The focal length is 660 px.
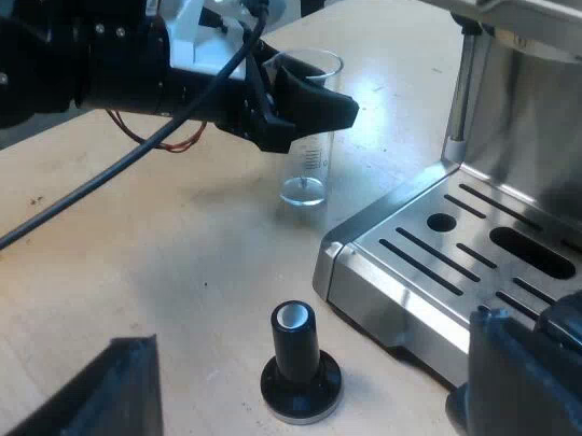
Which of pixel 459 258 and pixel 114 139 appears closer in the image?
pixel 459 258

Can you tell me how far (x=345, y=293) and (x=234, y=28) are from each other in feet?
0.615

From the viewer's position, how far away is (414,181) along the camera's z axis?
1.537ft

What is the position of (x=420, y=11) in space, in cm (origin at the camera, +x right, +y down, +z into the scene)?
(15.6, -24.8, 79.4)

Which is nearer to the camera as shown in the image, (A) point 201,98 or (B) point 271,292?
(A) point 201,98

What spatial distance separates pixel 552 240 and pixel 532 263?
2.3cm

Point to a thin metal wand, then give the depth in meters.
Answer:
[463,95], 0.412 meters

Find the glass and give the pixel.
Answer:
[308,170]

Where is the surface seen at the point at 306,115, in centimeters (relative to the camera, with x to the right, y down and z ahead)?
(1.1, -7.0, 45.2)

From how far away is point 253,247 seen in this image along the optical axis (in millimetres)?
509

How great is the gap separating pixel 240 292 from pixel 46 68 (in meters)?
0.205

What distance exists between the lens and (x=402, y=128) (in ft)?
2.007

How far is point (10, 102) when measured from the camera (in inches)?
13.29

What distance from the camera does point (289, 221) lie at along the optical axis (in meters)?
0.528

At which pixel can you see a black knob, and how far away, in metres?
(300, 368), 0.376 metres

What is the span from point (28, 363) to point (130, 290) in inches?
3.29

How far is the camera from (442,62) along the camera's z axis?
696 mm

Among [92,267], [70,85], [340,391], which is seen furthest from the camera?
[92,267]

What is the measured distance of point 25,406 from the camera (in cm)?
41.9

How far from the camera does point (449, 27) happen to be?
75.6cm
